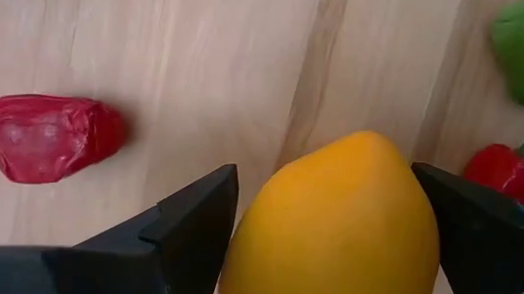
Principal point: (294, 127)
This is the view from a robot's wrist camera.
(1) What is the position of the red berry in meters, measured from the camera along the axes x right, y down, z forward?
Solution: -0.075, 0.003, 0.095
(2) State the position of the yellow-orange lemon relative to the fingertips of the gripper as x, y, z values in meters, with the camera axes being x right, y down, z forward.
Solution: 0.001, 0.000, -0.037
